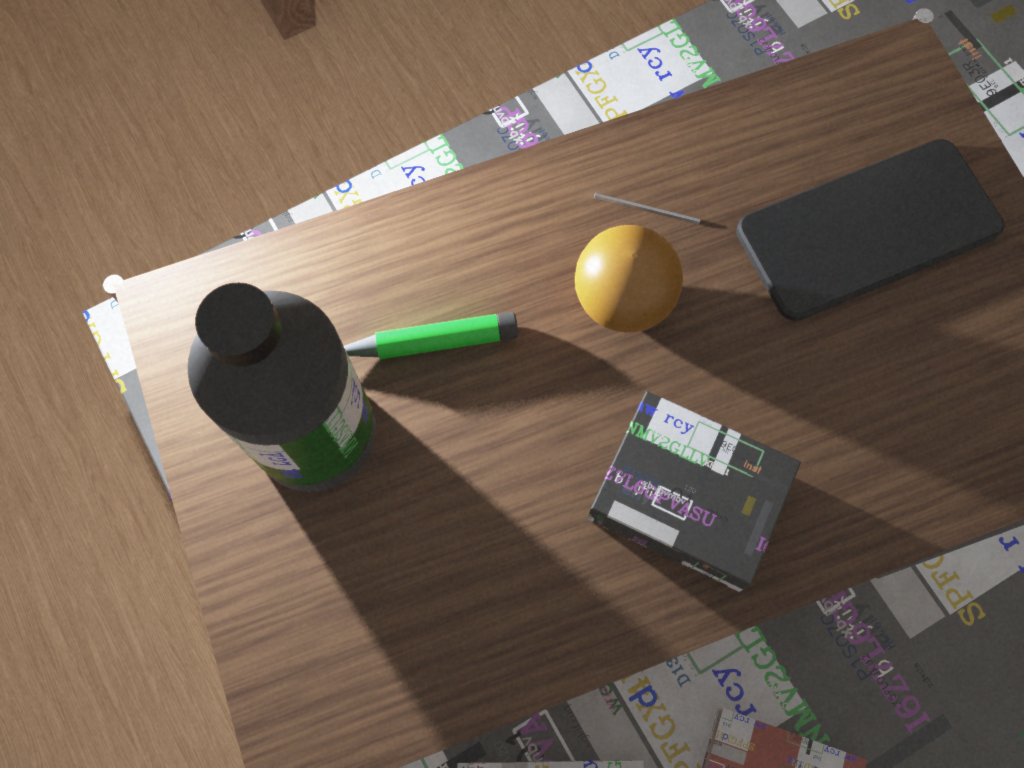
foreground pick, the point at <621, 108> vs the marker at <436, 337>:
marker at <436, 337>
the phone at <868, 229> observed depth (cm):
55.5
Distance (the ball at <628, 278>, the marker at <436, 337>) (cm):
10.8
